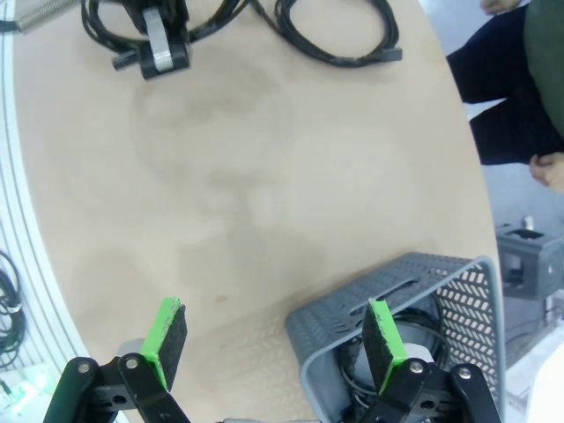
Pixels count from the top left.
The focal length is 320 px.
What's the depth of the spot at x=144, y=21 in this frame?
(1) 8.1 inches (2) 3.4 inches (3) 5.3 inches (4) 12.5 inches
(3)

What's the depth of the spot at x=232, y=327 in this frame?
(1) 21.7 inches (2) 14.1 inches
(2)

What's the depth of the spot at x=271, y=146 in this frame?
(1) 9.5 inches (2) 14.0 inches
(2)

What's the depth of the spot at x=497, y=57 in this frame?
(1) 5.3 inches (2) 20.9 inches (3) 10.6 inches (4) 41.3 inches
(2)

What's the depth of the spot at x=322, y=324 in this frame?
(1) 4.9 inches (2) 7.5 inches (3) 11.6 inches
(3)

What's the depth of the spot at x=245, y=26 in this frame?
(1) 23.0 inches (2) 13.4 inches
(2)

